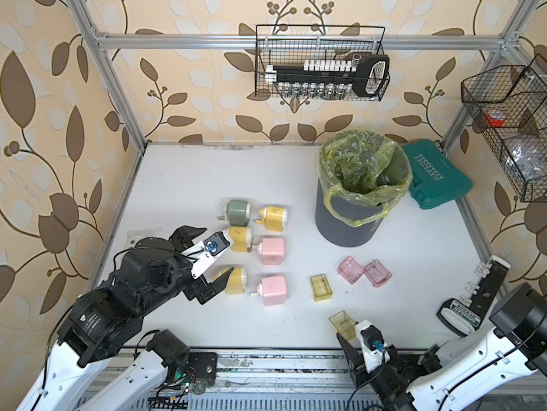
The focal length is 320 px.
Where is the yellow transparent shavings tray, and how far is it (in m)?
(322, 291), 0.875 m
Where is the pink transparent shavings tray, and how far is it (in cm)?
(348, 267), 91.7 cm
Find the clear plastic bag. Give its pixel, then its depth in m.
(526, 155), 0.738 m
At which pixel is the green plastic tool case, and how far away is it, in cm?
(438, 179), 105.6 cm
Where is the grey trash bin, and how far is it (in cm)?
(342, 233), 98.0 cm
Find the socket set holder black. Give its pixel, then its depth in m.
(364, 76), 0.848 m
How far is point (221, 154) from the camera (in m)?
1.223
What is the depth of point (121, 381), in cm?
58.4
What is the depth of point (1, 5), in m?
0.639
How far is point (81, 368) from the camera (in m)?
0.408
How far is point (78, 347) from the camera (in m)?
0.425
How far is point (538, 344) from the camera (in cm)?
46.2
